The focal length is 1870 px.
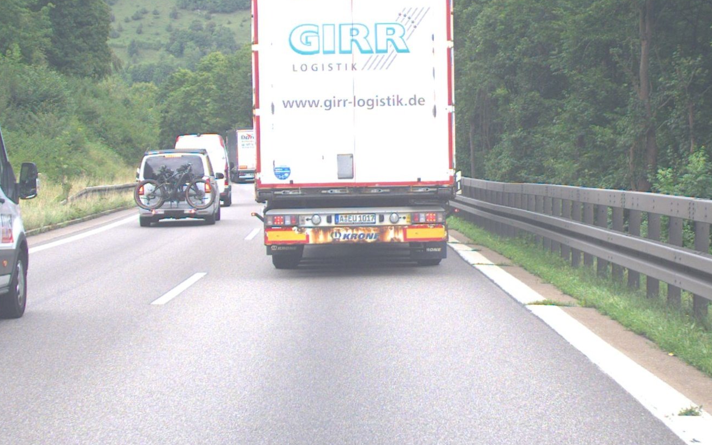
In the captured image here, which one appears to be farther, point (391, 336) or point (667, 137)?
point (667, 137)

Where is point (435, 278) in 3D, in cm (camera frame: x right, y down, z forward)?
(103, 72, 2408)

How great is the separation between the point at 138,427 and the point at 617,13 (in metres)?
40.3

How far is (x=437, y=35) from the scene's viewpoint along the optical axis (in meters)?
22.9

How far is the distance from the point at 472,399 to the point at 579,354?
9.20ft

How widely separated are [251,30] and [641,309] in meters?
7.12

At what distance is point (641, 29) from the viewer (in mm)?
47099

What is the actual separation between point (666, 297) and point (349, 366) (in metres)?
5.98

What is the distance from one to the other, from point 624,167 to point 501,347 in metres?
34.8

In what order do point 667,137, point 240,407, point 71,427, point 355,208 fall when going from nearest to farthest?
point 71,427 → point 240,407 → point 355,208 → point 667,137

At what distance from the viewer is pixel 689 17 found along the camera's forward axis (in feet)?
153

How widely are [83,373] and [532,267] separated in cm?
1388

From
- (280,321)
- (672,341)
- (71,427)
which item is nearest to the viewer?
(71,427)

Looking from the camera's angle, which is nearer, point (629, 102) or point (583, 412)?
point (583, 412)

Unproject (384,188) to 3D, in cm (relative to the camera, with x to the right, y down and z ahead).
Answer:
(35, -42, 2301)

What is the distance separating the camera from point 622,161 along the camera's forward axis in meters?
46.9

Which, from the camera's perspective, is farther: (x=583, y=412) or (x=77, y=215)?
(x=77, y=215)

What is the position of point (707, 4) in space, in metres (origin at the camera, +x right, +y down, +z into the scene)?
(8.19, -5.06, 43.47)

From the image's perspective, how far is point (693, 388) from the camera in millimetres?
12649

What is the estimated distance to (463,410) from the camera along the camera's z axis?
1143 centimetres

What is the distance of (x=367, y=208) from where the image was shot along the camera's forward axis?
26.6m

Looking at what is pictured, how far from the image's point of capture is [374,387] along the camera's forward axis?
41.1ft

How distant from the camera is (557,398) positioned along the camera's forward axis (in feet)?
39.2
